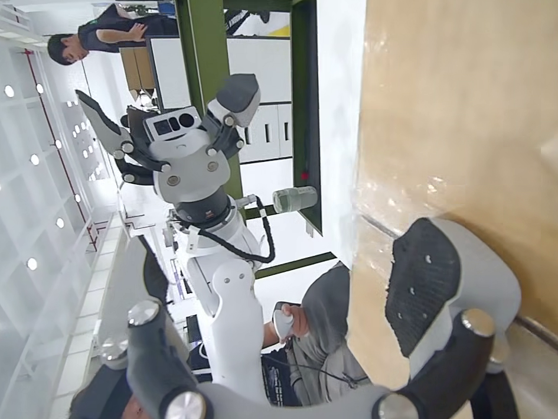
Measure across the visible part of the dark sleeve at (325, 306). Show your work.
Real size ~ 16.6 cm
Opposite edges: (323, 341), (327, 272)
Apparent size = sqrt((327 - 323)**2 + (341 - 272)**2) = 69 px
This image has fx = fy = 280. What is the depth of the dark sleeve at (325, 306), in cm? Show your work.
Depth = focal length * real size / apparent size = 280 * 16.6 / 69 = 67.4 cm
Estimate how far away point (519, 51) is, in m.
0.062
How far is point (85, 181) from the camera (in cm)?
576.0
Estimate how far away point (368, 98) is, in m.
0.118
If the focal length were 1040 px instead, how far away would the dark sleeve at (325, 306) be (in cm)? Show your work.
Depth = focal length * real size / apparent size = 1040 * 16.6 / 69 = 250.2 cm
